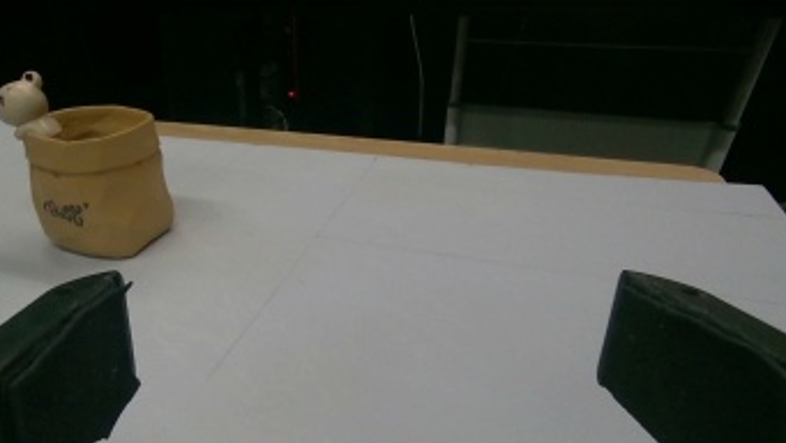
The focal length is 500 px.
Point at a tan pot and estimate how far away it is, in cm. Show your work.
Location: (102, 201)
Endpoints: (34, 193), (161, 172)
Size in pixels = √((161 - 34)² + (193 - 172)²) = 129 px
Actual size ≈ 7.6 cm
Distance from the camera = focal length × actual size / size in pixels = 500 × 7.6 / 129 = 29.5 cm
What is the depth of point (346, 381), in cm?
22.0
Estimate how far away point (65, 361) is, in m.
0.07
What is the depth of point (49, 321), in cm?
7.2
